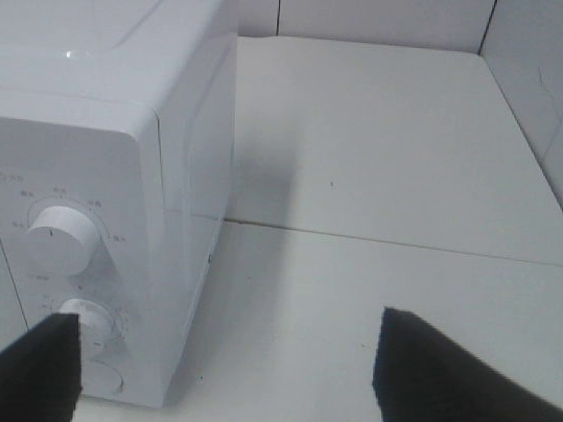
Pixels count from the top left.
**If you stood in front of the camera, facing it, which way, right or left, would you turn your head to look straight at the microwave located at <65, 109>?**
right

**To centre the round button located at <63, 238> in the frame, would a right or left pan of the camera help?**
left

